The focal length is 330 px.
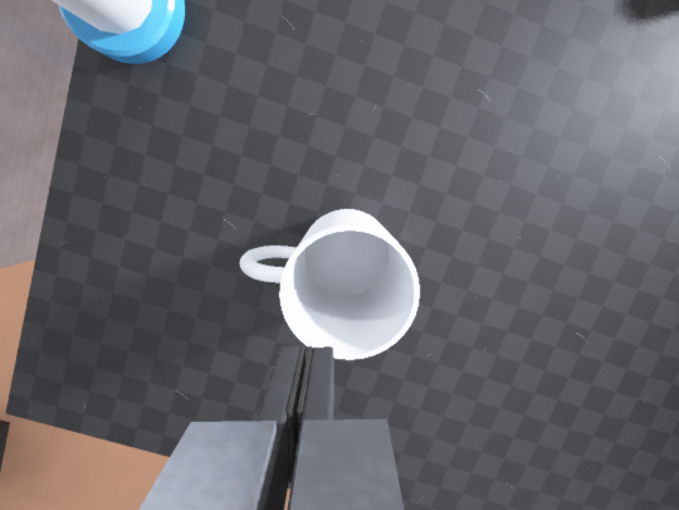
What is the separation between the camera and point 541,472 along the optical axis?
0.36 m

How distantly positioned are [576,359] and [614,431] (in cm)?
9.5

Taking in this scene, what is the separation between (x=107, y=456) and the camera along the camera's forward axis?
4.398ft

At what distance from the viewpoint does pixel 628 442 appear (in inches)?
13.84

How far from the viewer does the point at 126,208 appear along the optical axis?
300 mm

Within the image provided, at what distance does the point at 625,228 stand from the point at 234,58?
0.38 meters

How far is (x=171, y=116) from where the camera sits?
282 mm

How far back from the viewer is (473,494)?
0.37 metres

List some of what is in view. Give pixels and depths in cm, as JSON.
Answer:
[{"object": "mug", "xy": [343, 285], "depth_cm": 31.0}]

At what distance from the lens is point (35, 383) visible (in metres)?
0.34

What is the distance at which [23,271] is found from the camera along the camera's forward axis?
3.865 feet

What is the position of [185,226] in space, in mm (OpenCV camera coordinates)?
(-139, -28, 303)

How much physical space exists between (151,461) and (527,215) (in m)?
1.60

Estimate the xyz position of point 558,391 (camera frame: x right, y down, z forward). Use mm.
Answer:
(223, 135, 338)

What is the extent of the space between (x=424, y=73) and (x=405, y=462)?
38.0 centimetres
